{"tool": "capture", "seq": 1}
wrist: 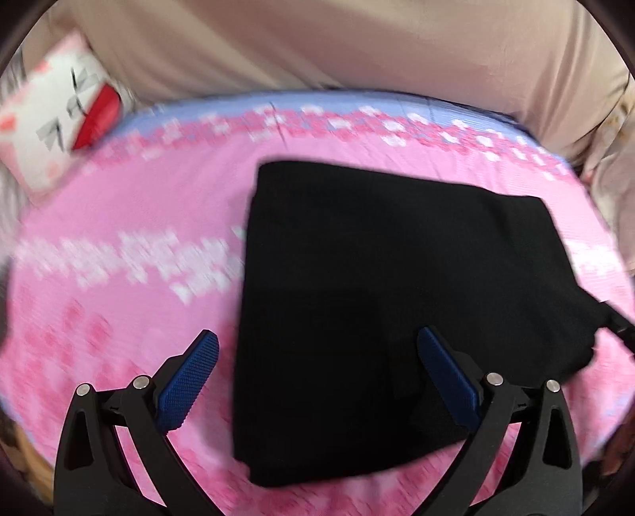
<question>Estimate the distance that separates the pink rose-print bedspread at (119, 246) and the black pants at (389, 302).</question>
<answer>Going straight from the pink rose-print bedspread at (119, 246) to the black pants at (389, 302) covers 0.264 m.</answer>
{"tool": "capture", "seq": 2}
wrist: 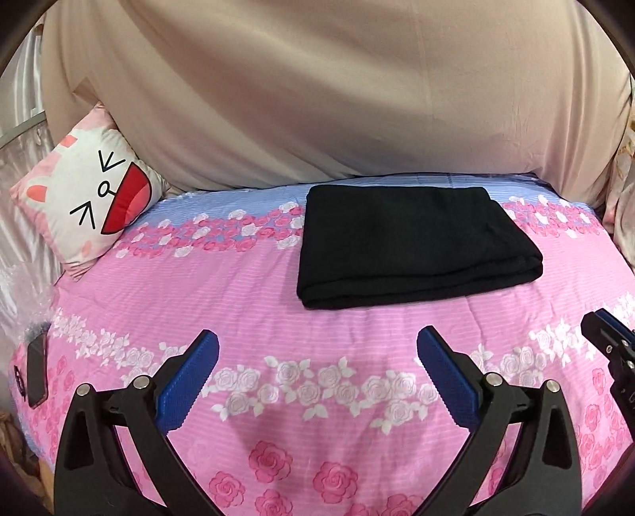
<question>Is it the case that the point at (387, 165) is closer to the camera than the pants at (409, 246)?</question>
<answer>no</answer>
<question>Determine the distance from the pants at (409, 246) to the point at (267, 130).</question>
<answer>Measured in 3D, the distance from the pants at (409, 246) to the point at (267, 130) is 0.317 m.</answer>
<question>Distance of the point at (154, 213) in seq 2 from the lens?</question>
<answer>The estimated depth of the point at (154, 213) in seq 2 from the camera is 0.535 m.</answer>
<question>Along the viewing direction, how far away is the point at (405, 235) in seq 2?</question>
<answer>Seen from the camera, the point at (405, 235) in seq 2 lies at a depth of 0.277 m.</answer>
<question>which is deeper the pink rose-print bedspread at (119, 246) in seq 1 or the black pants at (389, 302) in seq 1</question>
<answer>Of the two, the pink rose-print bedspread at (119, 246) in seq 1 and the black pants at (389, 302) in seq 1, the farther is the pink rose-print bedspread.</answer>
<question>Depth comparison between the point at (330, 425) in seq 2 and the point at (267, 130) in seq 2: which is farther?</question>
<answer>Between the point at (330, 425) in seq 2 and the point at (267, 130) in seq 2, the one lying at greater depth is the point at (267, 130) in seq 2.</answer>
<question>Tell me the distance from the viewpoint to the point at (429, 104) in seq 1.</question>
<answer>The point at (429, 104) in seq 1 appears at a camera distance of 0.398 m.</answer>
